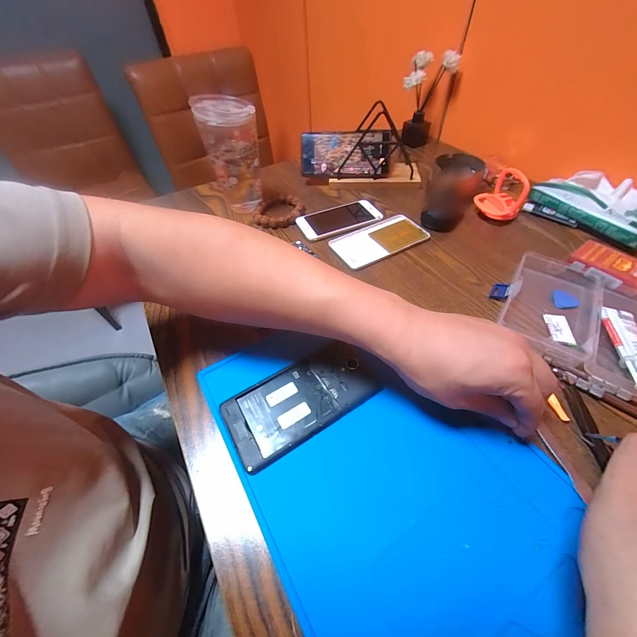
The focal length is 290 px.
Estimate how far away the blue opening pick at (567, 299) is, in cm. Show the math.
Edge pixels: (551, 296), (579, 305)
True span across the line of sight ≈ 3.6 cm
Span in the image = sqrt((579 - 551)^2 + (305 - 296)^2) = 29 px
Depth = focal length * true span / span in the image = 290 * 3.6 / 29 = 36.0 cm
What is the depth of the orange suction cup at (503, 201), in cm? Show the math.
Edge pixels: (525, 175), (483, 217)
True span across the line of sight ≈ 9.4 cm
Span in the image = sqrt((525 - 483)^2 + (217 - 175)^2) = 59 px
Depth = focal length * true span / span in the image = 290 * 9.4 / 59 = 46.2 cm
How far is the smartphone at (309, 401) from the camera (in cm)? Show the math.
Edge pixels: (233, 443), (358, 359)
True span across the line of sight ≈ 14.9 cm
Span in the image = sqrt((358 - 233)^2 + (443 - 359)^2) = 151 px
Depth = focal length * true span / span in the image = 290 * 14.9 / 151 = 28.6 cm
